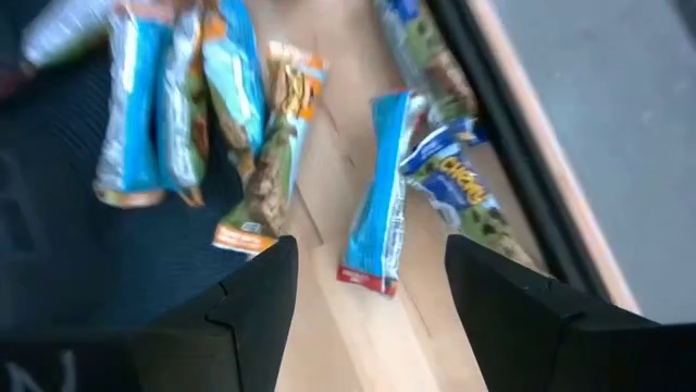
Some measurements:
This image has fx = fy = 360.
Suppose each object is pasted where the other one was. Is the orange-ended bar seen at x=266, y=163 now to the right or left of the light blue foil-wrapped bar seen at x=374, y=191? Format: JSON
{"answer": "right"}
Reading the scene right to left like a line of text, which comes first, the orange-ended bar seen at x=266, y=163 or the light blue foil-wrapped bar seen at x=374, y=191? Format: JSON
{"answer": "the light blue foil-wrapped bar"}
